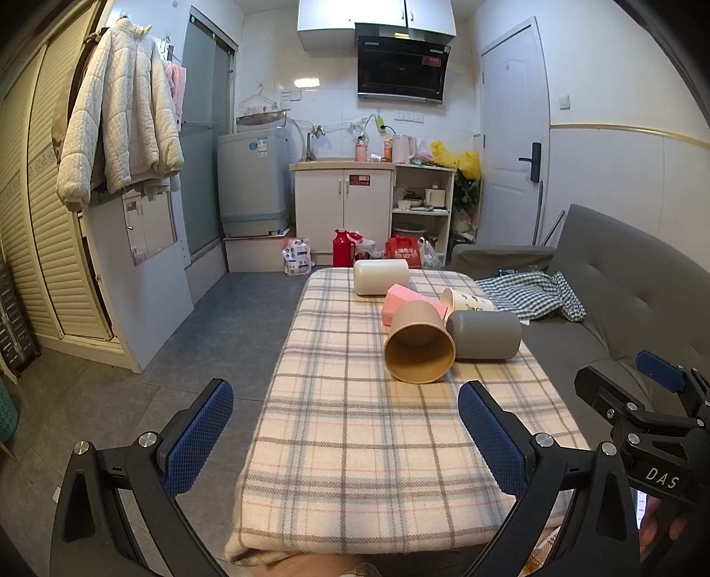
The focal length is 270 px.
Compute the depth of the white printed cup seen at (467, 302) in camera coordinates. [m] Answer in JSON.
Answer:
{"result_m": 0.403}
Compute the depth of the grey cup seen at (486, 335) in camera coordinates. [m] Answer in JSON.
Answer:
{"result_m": 0.334}
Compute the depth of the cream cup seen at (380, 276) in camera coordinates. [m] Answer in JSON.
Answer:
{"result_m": 0.514}
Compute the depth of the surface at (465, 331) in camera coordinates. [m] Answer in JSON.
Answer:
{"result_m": 0.339}
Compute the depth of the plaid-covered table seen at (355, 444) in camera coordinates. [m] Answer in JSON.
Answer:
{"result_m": 0.253}
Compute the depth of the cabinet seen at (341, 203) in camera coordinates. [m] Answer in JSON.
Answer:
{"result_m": 1.897}
